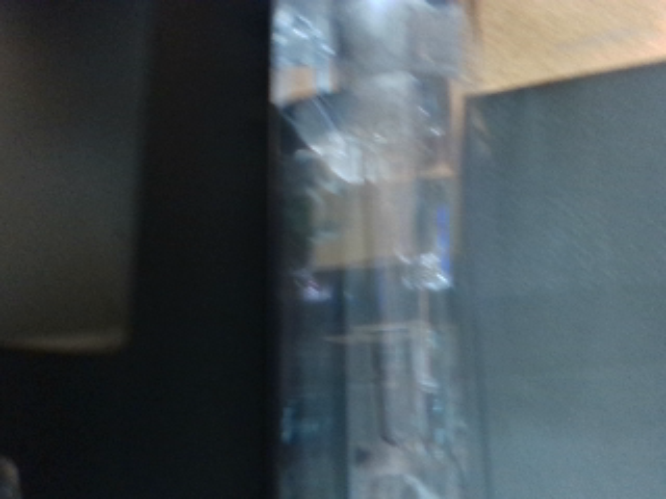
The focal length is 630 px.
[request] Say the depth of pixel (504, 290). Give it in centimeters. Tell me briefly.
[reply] Looks like 41.7 cm.
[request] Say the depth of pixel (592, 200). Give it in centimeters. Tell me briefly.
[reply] Looks like 41.0 cm.
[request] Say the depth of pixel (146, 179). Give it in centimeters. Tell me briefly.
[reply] Looks like 18.3 cm.
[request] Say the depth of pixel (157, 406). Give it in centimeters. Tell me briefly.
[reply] Looks like 17.5 cm.
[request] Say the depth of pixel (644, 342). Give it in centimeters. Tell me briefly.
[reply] Looks like 37.9 cm.
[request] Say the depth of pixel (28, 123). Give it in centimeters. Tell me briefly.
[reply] Looks like 19.3 cm.
